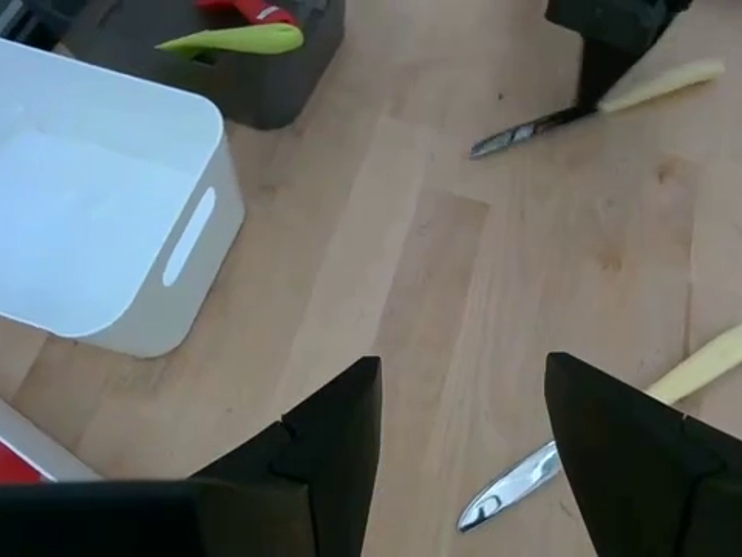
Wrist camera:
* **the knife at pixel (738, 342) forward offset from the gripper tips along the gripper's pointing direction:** 6.9 in
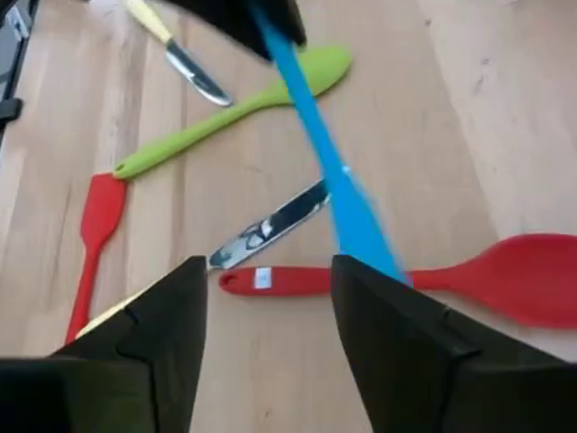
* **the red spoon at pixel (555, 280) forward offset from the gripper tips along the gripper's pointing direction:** 2.7 in
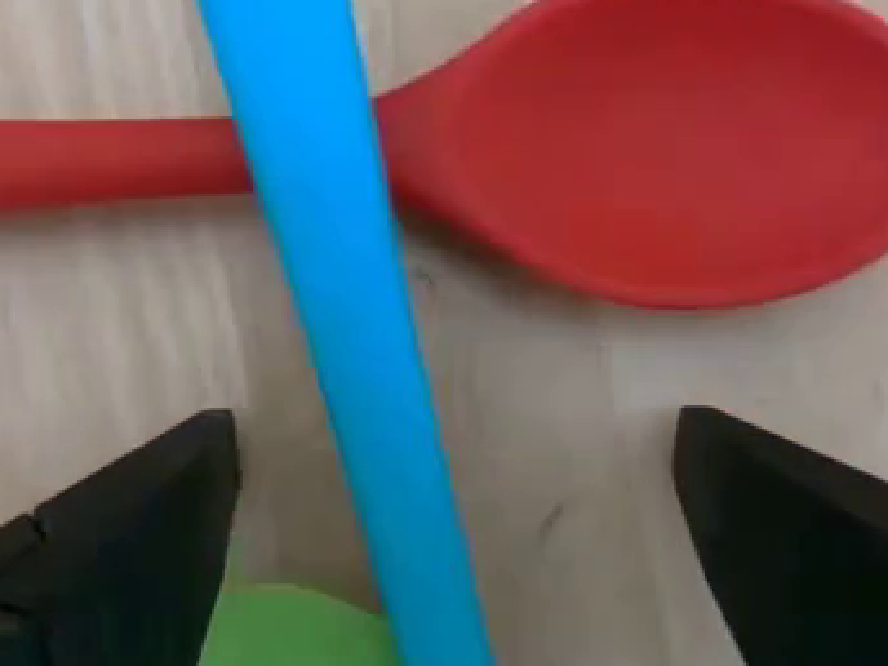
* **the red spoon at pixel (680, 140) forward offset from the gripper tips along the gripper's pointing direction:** 0.5 in
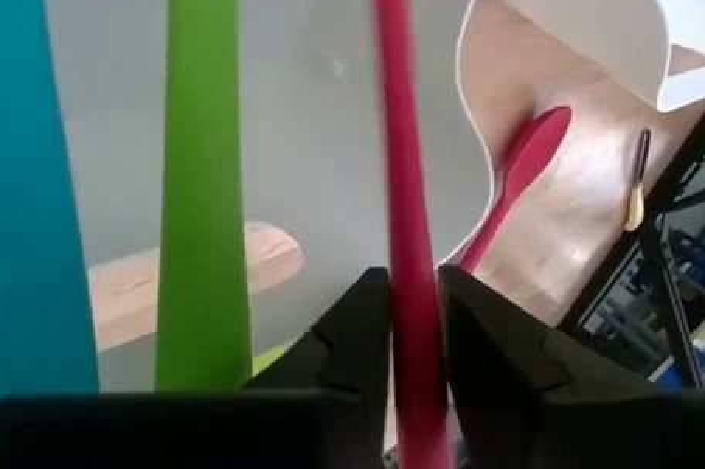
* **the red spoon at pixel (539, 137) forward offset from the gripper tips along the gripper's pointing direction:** 7.1 in
